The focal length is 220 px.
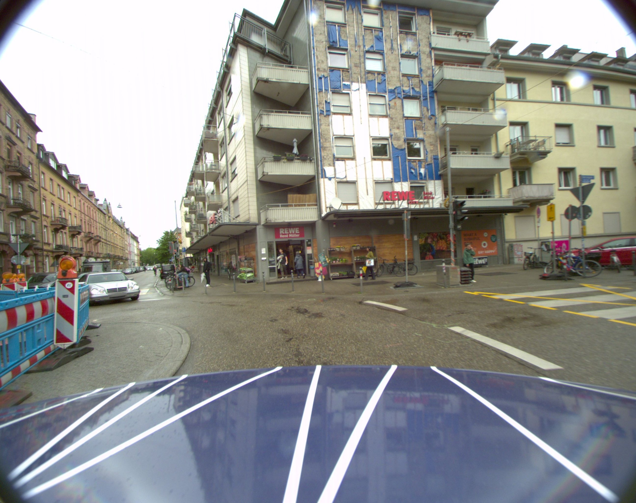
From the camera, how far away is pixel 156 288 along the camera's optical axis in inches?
690

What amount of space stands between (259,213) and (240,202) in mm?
1895

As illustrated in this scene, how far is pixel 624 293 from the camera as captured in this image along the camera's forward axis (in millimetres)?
6675

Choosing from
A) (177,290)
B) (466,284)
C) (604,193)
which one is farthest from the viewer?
(604,193)

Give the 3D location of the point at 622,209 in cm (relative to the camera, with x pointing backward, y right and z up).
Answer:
(-1731, 2350, 343)

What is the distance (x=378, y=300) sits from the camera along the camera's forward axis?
25.0 ft

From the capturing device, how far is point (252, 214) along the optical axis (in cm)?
1334

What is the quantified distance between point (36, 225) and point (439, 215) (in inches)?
1624

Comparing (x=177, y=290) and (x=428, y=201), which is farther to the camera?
(x=177, y=290)

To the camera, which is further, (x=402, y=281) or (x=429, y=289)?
(x=402, y=281)

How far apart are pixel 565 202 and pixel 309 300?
20655 mm

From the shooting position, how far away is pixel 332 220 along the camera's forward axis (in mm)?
12453

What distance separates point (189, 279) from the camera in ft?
49.4

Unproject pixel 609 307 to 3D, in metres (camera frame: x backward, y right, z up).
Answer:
(-5.51, 7.15, -1.30)

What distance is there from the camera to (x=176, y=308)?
8566 millimetres

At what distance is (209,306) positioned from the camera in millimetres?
8471

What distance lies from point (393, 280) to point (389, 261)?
217cm

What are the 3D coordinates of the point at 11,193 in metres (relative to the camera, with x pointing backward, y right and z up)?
(-21.59, -29.76, 5.87)

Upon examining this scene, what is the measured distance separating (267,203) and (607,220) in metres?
25.4

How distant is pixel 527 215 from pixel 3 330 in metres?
22.9

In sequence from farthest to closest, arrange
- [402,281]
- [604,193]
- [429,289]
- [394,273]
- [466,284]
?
[604,193]
[394,273]
[402,281]
[429,289]
[466,284]

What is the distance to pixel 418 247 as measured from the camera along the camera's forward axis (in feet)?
46.1
